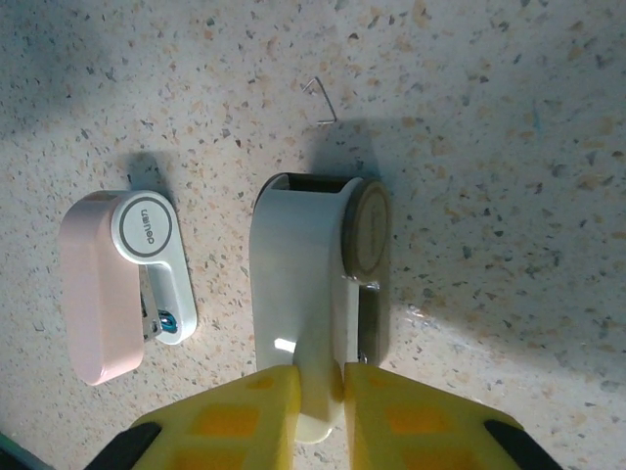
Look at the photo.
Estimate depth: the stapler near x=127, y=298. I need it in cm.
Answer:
13.1 cm
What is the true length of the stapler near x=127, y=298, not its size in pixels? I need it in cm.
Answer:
6.3 cm
